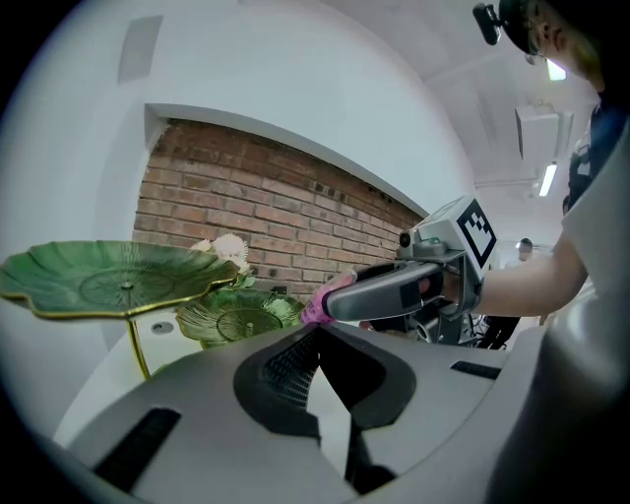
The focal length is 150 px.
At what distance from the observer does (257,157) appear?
51.6cm

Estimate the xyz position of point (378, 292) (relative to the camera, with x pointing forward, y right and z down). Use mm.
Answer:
(104, 46, 30)

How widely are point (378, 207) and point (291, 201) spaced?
53.3cm

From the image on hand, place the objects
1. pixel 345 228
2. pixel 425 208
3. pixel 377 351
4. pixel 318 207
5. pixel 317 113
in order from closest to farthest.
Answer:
pixel 377 351 → pixel 317 113 → pixel 318 207 → pixel 345 228 → pixel 425 208

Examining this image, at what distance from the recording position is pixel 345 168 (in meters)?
0.62

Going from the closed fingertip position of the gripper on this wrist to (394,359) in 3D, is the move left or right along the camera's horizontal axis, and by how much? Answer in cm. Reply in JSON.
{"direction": "right", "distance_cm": 2.7}

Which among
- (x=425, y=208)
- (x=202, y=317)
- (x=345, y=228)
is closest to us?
(x=202, y=317)

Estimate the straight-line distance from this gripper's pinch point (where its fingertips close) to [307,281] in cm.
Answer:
58.0

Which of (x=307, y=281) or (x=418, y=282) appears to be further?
(x=307, y=281)

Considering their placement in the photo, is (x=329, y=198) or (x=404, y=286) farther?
(x=329, y=198)

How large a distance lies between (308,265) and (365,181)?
0.52m

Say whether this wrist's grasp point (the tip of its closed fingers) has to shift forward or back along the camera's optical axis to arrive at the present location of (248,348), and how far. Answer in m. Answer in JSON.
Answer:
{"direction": "back", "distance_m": 0.045}

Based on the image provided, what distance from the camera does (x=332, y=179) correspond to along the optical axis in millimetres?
677

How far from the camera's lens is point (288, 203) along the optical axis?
602 millimetres

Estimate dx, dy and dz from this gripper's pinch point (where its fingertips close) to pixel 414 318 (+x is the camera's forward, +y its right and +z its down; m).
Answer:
(0.029, 0.100, 0.020)

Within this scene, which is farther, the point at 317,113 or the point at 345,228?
the point at 345,228

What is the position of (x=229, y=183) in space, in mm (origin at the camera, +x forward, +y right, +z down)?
(487, -328, -260)

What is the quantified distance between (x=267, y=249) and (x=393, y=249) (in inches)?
31.76

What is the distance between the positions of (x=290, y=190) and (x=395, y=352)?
0.64 metres

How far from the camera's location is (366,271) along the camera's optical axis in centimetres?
17.5

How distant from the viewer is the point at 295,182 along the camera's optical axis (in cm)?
60.2

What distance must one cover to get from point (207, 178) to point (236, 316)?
0.52 meters

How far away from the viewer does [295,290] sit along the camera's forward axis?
2.167 ft

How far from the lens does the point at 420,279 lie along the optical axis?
0.11 metres

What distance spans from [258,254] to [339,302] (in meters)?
0.53

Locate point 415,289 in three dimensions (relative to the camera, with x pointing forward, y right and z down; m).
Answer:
(0.101, 0.077, 0.029)

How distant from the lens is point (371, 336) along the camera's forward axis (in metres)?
0.08
